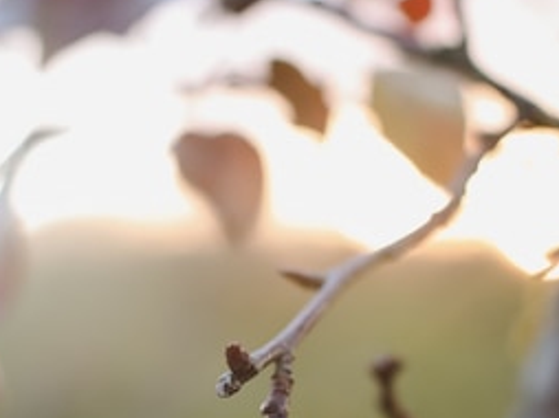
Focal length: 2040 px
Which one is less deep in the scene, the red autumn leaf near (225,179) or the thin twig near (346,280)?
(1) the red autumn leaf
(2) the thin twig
(2)
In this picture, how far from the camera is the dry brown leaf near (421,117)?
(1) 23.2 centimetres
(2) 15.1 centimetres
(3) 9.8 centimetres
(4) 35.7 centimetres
(4)
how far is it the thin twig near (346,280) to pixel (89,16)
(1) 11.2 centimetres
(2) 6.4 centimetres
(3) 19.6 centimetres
(1)
